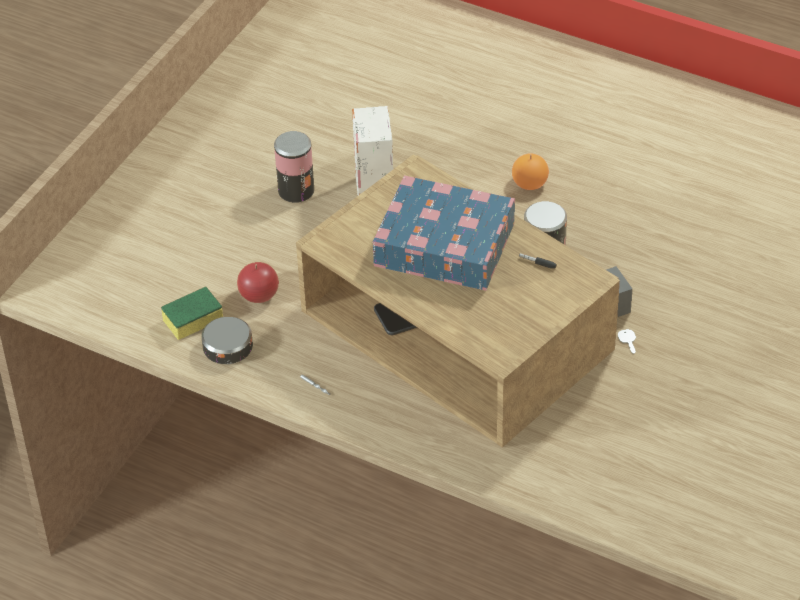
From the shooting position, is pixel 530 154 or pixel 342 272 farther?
pixel 530 154

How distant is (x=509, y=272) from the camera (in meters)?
3.584

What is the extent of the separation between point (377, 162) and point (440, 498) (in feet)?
2.771

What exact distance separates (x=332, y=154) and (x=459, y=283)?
1.888ft

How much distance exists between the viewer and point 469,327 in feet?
11.488

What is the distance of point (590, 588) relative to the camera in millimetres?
4225

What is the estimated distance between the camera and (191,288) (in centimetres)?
380.8

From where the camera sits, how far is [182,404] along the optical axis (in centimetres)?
457.5

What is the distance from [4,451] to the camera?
449.9cm

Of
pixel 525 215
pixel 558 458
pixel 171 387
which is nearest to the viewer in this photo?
pixel 558 458

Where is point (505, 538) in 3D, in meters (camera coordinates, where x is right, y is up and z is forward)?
(0.208, -0.470, 4.313)

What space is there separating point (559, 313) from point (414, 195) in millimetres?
323

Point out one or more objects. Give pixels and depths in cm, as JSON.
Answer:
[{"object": "can", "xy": [227, 340], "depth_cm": 367.3}]

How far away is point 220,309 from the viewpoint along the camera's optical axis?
12.250ft

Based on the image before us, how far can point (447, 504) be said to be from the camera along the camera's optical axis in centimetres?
437.5

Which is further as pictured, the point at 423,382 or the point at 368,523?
the point at 368,523

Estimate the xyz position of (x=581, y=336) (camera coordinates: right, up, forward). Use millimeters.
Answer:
(295, -59, 3561)

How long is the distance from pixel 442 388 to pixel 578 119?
0.722 metres
